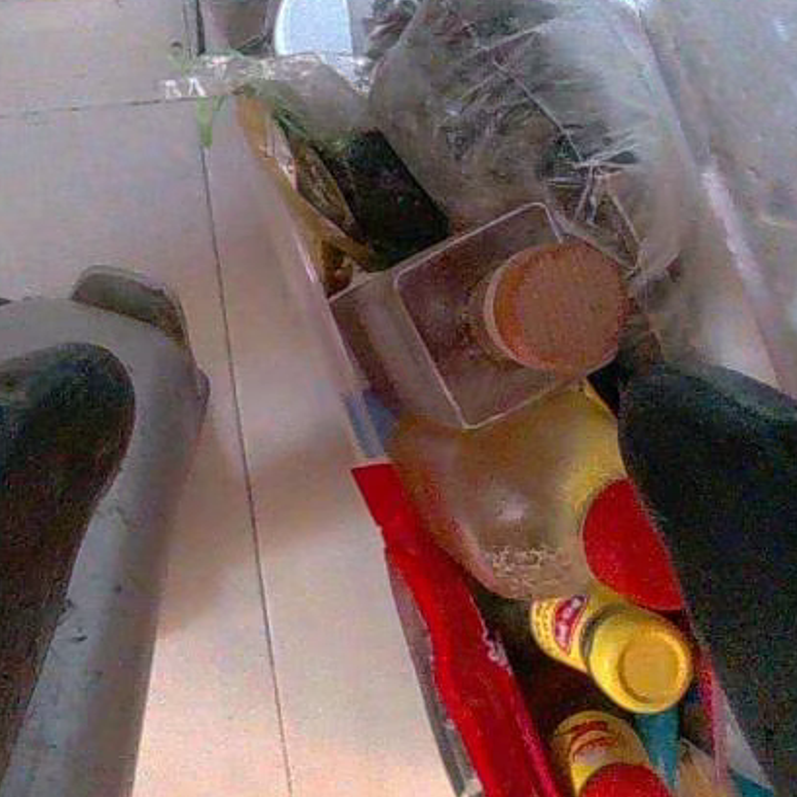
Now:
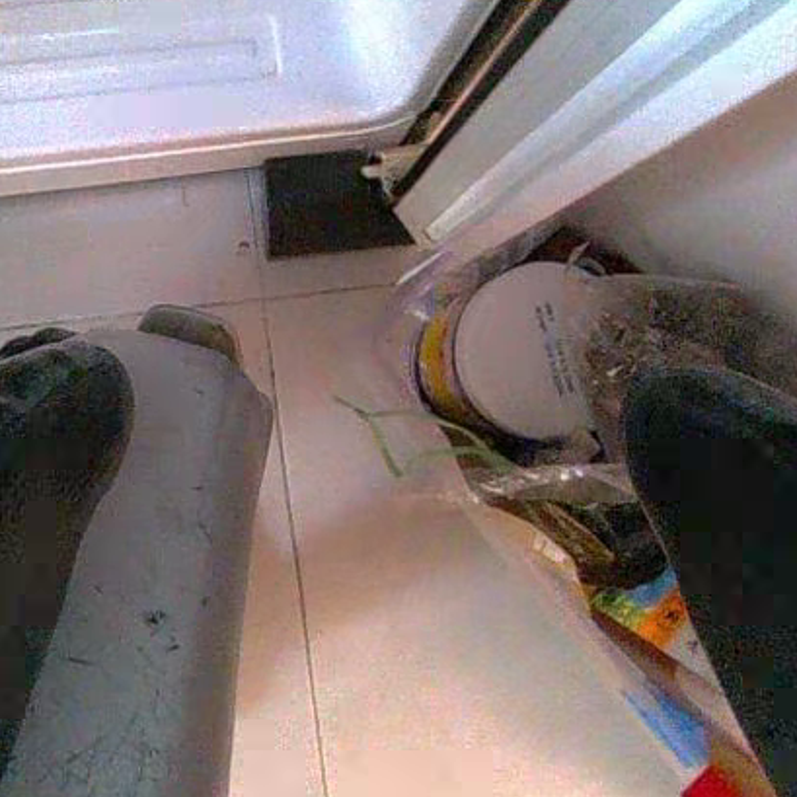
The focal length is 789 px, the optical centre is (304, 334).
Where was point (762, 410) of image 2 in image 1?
on the gripper
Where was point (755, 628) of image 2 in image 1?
on the gripper
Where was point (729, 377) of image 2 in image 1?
on the gripper
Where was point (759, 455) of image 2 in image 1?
on the gripper
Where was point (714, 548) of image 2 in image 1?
on the gripper
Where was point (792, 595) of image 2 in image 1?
on the gripper
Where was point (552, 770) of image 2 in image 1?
hidden
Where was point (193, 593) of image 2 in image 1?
on the gripper
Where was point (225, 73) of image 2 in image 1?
out of view
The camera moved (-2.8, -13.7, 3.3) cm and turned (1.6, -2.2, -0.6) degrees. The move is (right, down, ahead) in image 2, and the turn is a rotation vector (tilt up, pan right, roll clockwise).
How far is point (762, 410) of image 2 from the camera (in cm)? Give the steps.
In image 1: it moves with the camera, so can't triangulate
Estimated depth ≈ 7.8 cm
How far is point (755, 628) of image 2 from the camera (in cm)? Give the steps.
In image 1: it moves with the camera, so can't triangulate
Estimated depth ≈ 7.9 cm
